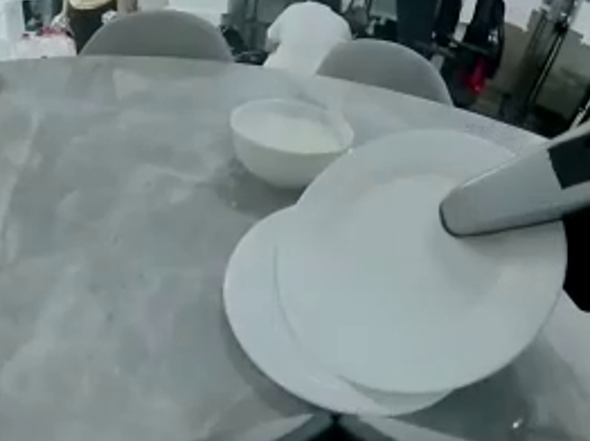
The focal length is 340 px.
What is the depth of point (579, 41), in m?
2.526
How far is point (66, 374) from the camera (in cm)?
13.5
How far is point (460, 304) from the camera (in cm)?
15.2
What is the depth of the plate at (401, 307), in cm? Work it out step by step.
Real size ≈ 13.1 cm
Edges: (344, 158), (491, 372)
Size in pixels = √((491 − 344)² + (372 − 158)²) = 260 px
Depth = focal length × real size / size in pixels = 340 × 13.1 / 260 = 17.1 cm
